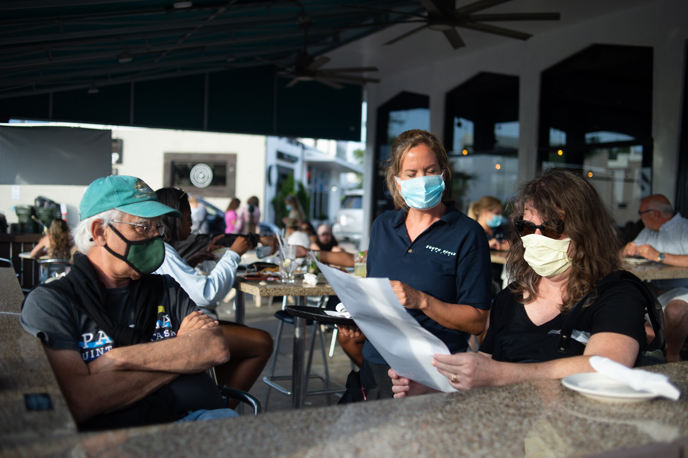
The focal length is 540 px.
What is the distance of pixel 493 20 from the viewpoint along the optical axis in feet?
19.2

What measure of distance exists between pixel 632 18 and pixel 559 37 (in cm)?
122

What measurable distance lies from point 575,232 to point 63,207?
15.3 meters

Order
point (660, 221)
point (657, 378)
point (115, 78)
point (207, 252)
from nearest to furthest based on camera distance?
point (657, 378) → point (207, 252) → point (660, 221) → point (115, 78)

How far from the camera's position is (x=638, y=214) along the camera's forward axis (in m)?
7.17

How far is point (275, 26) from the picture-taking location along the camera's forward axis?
28.4 ft

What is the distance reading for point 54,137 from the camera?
8.68m

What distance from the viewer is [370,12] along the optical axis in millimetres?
8992

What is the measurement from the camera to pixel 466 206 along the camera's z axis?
1034 cm

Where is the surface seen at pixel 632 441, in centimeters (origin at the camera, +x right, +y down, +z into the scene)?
(48, 35, 90)

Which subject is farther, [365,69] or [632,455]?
[365,69]

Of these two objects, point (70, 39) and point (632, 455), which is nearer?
point (632, 455)

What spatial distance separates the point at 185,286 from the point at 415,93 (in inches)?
364

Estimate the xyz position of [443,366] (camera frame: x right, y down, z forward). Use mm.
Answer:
(250, 345, 1368)

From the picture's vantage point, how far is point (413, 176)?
2.13m

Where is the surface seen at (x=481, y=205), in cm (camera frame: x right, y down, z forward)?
(160, -27, 631)

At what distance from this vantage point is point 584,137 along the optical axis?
8078 mm

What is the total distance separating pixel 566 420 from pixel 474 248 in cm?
101

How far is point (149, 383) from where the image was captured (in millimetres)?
1625

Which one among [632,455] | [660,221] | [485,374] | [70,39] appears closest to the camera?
[632,455]

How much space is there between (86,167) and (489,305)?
8417mm

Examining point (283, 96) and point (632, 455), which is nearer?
point (632, 455)

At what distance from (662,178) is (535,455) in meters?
7.02
